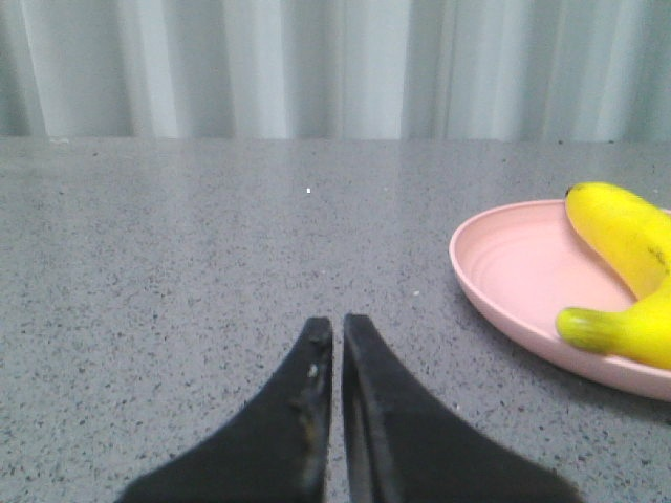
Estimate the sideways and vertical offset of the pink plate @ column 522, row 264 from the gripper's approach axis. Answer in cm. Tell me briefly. It's 12.4 cm to the right and 6.6 cm down.
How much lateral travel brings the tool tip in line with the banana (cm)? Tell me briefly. My estimate is 16.7 cm to the right.
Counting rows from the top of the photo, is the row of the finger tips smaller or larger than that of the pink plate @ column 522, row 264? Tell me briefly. The row number is larger for the finger tips.
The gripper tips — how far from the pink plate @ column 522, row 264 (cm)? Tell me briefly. Around 25.0 cm, I'd say.
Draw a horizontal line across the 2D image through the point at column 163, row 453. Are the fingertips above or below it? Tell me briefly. In the 2D image, the fingertips are above the point at column 163, row 453.
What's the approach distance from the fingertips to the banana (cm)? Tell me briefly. 18.0 cm more.
